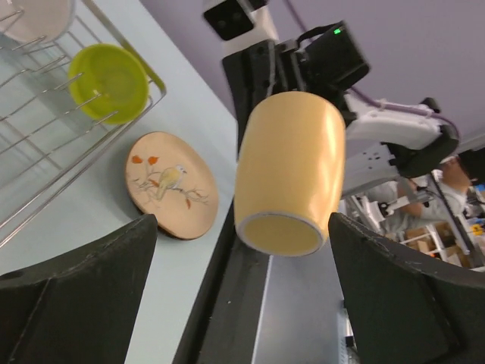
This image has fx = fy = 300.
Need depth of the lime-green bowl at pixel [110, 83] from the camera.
Approx. 44.7 cm.
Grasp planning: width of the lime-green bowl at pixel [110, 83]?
Approx. 11.2 cm.
